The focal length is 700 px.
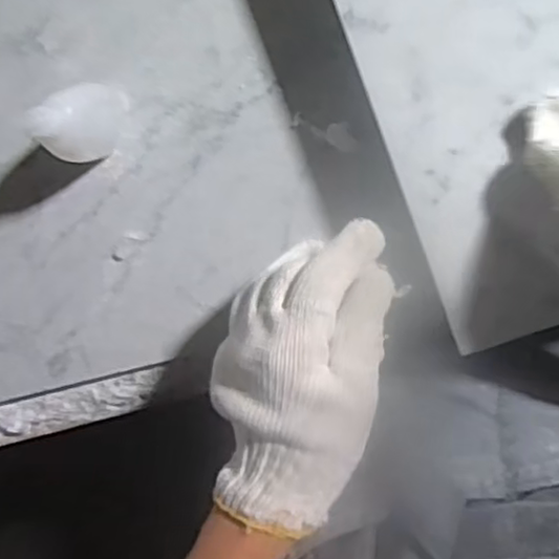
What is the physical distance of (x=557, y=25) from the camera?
0.33 m

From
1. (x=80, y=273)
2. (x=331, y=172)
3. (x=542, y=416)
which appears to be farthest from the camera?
(x=80, y=273)

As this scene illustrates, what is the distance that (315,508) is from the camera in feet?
1.15

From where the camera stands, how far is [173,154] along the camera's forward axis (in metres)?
0.45

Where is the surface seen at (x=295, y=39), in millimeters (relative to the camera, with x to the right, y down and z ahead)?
(10, -143, 411)

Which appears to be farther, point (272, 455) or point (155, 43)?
point (155, 43)

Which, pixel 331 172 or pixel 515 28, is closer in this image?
pixel 515 28

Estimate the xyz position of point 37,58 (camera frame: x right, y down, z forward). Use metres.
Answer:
(-0.142, -0.134, 0.447)

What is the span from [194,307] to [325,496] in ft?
0.52

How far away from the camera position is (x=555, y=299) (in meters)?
0.36

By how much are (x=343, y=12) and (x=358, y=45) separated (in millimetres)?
18

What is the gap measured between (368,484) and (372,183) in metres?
0.17

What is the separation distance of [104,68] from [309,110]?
0.416 ft

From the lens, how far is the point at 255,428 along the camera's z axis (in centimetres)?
34.6

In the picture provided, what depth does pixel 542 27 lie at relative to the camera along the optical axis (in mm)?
331

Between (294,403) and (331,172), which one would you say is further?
(331,172)

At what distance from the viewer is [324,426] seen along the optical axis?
337mm

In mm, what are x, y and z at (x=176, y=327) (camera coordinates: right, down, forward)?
(-62, 30, 466)

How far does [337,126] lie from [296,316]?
13.7 cm

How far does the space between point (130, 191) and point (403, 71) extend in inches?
7.65

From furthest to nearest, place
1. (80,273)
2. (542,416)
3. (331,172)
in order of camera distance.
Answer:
(80,273) → (331,172) → (542,416)

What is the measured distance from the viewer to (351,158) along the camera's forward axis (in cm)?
41.7

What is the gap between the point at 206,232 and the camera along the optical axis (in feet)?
1.48
